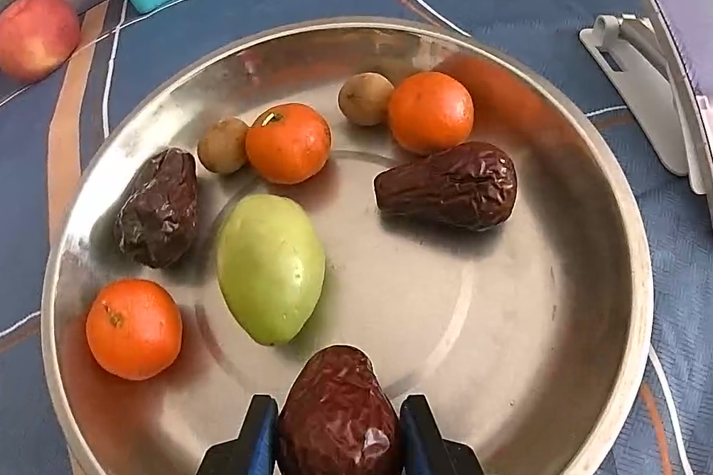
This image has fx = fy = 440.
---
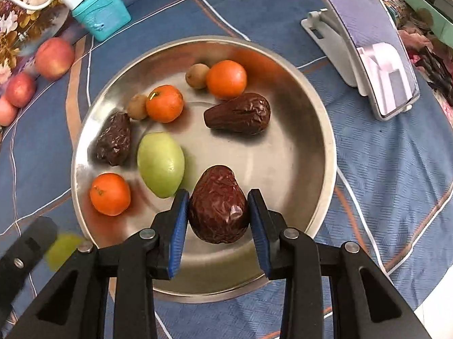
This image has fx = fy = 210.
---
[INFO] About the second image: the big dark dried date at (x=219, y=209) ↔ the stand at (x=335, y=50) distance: 20.4 cm
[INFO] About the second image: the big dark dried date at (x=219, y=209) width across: 3.1 cm
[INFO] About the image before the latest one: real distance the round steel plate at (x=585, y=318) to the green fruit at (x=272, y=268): 11.1 cm
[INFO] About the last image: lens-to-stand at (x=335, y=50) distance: 18.4 cm
